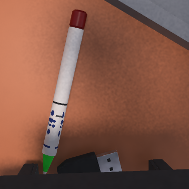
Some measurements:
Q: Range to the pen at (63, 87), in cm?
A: Close to 15.6 centimetres.
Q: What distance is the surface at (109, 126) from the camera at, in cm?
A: Depth: 16.9 centimetres.
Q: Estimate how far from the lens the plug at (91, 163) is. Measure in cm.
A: Depth: 16.3 centimetres.
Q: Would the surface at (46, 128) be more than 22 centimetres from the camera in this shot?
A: No.
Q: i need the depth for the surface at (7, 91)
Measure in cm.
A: 16.2 centimetres.
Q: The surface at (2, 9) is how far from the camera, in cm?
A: Estimated at 15.6 centimetres.
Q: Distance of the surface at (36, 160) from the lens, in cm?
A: Roughly 16.8 centimetres from the viewpoint.
